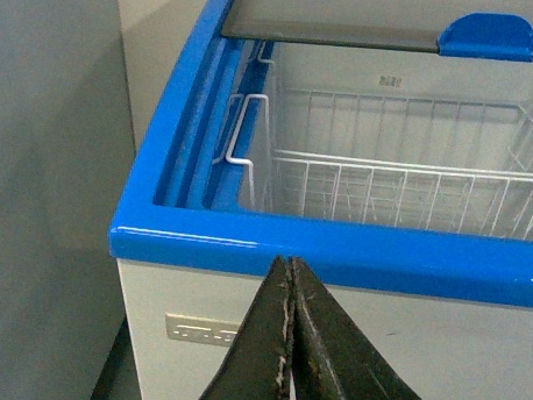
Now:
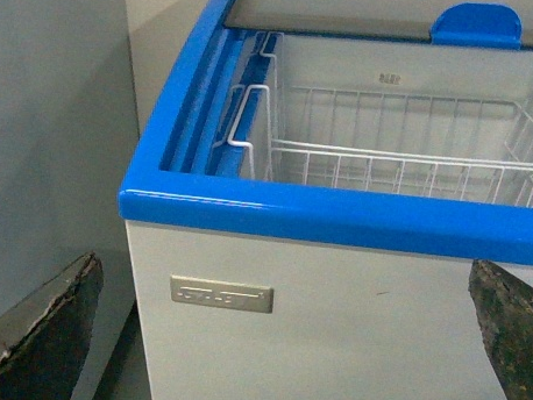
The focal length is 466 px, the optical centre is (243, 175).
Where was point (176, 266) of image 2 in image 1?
[172, 305]
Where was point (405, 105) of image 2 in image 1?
[406, 108]
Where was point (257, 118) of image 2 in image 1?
[256, 131]
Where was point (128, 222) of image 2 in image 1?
[120, 261]
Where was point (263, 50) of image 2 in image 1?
[261, 55]
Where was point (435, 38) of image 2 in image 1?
[444, 50]
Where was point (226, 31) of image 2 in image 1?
[223, 41]
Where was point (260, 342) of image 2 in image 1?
hidden
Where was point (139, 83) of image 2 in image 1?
[132, 83]
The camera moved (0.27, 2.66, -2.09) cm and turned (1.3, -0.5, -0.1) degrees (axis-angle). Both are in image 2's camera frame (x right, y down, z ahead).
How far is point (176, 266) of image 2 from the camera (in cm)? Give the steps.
In image 1: (172, 305)
Lens distortion: small
Without the rotation = (172, 305) rotated by (-1.3, 0.5, 0.1) degrees = (175, 316)
Parallax in y = 316 - 266 = 50 px
Pixels from centre = 316 - 175 = 141 px
Depth = (focal length * move down - pixels from centre * move ahead) / parallax = (466 * 2.66 - 141 * (-2.09)) / 50 = (1239.56 - (-294.69)) / 50 = 1534.25 / 50 = 30.7 cm
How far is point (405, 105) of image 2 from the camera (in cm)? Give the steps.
In image 1: (406, 108)
Lens distortion: small
Without the rotation = (406, 108) rotated by (-1.3, 0.5, 0.1) degrees = (410, 119)
Parallax in y = 119 - 105 = 14 px
Pixels from centre = 119 - 175 = -56 px
Depth = (focal length * move down - pixels from centre * move ahead) / parallax = (466 * 2.66 - (-56) * (-2.09)) / 14 = (1239.56 - 117.04) / 14 = 1122.52 / 14 = 80.2 cm
